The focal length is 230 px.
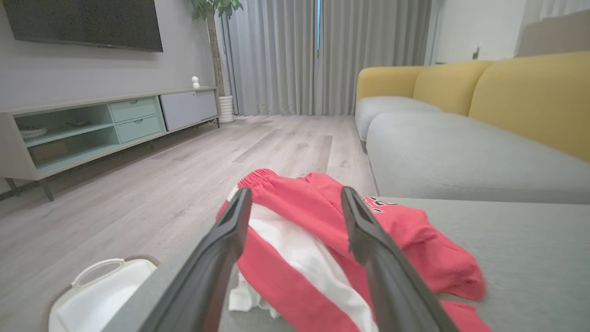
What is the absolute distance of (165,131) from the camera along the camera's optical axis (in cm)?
199.4

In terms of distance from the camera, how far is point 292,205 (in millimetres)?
217

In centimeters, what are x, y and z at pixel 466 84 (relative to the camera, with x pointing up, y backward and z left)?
(60.0, -143.3, -111.5)

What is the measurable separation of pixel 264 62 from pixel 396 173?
330.2 centimetres

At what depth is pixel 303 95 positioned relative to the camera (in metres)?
3.531

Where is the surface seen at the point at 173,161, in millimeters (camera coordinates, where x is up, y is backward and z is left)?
(117, -1758, 953)

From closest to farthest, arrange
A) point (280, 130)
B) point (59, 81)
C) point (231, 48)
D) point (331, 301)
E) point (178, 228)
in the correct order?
point (331, 301) < point (178, 228) < point (59, 81) < point (280, 130) < point (231, 48)

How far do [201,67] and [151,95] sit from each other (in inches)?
54.54

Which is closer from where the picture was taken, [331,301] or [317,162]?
[331,301]

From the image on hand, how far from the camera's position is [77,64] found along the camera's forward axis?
154.5 centimetres

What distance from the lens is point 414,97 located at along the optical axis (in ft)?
7.838

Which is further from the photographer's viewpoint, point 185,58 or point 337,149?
point 185,58

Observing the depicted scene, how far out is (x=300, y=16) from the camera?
3135 mm

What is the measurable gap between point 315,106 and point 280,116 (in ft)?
1.893

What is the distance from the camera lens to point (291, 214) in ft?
0.682

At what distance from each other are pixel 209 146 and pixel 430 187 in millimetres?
1920

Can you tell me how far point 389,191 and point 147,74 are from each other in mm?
2470

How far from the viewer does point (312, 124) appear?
2.929 m

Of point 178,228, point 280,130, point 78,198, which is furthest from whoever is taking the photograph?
point 280,130

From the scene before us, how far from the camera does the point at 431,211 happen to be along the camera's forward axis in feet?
1.195

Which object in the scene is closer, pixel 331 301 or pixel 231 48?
pixel 331 301

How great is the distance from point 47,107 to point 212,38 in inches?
84.35

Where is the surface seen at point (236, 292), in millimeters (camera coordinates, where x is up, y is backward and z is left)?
(-110, -212, 56)
